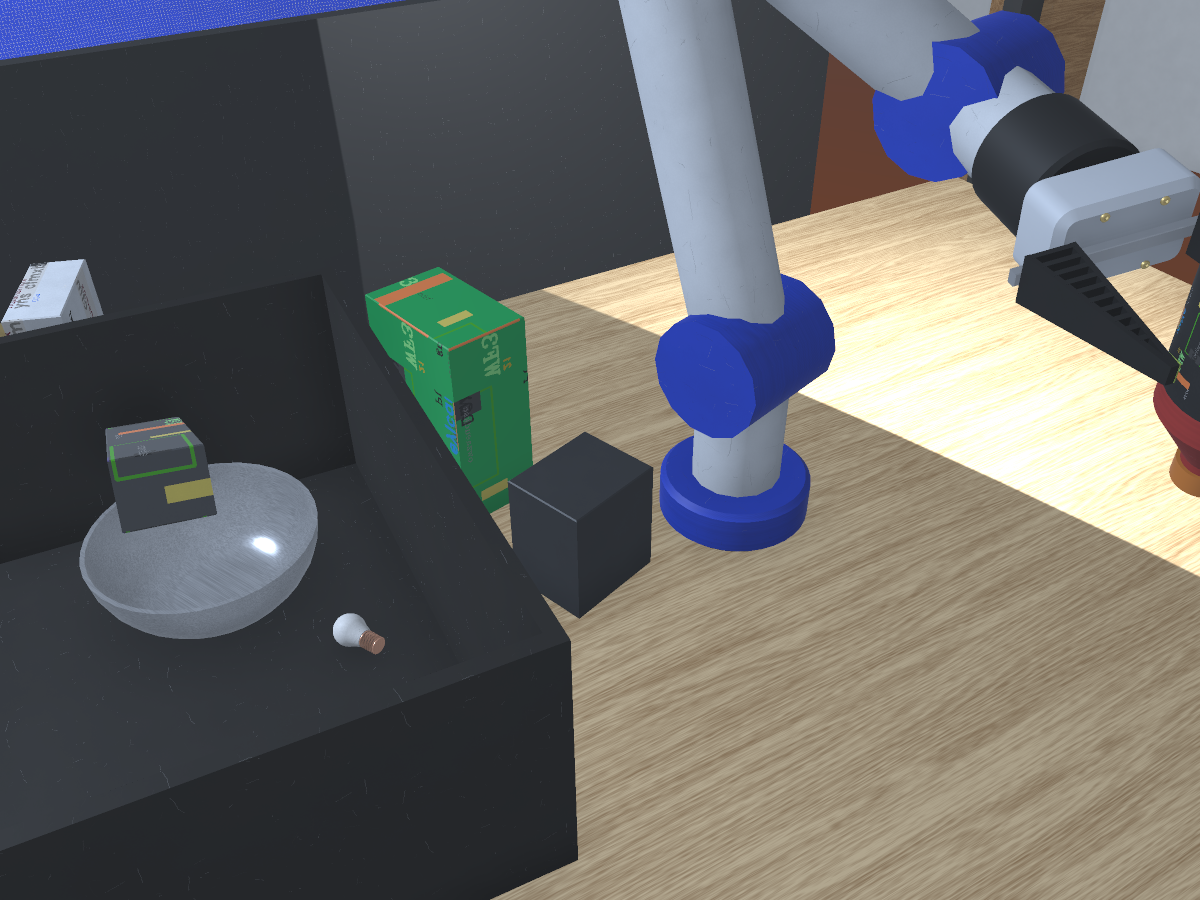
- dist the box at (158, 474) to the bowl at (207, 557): 21 centimeters
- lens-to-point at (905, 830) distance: 58 centimeters
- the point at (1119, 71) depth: 356 centimeters
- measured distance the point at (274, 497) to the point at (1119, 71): 366 centimeters
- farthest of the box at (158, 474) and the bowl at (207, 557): the bowl
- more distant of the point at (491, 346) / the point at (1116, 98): the point at (1116, 98)
